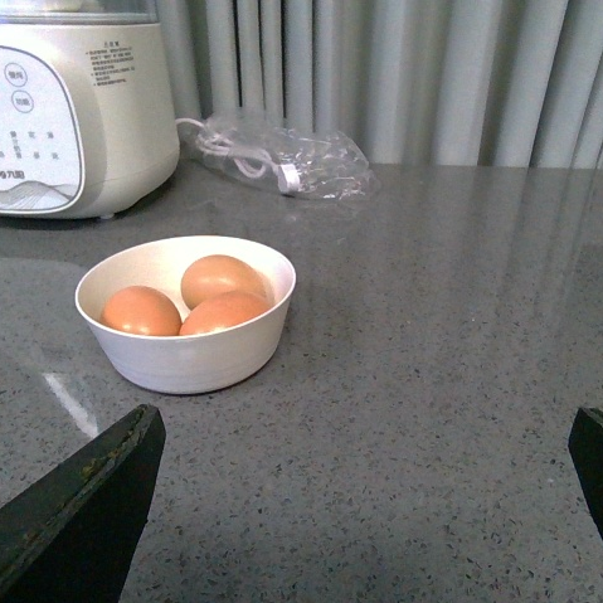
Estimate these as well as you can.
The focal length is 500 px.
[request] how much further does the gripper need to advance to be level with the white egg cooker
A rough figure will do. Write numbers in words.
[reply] Thirty-four centimetres.
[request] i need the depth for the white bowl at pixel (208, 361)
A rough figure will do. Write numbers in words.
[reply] Twenty-four centimetres.
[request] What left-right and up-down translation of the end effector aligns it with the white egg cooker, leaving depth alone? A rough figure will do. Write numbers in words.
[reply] Left twenty-two centimetres; up one centimetre.
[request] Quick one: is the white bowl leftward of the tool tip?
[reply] Yep.
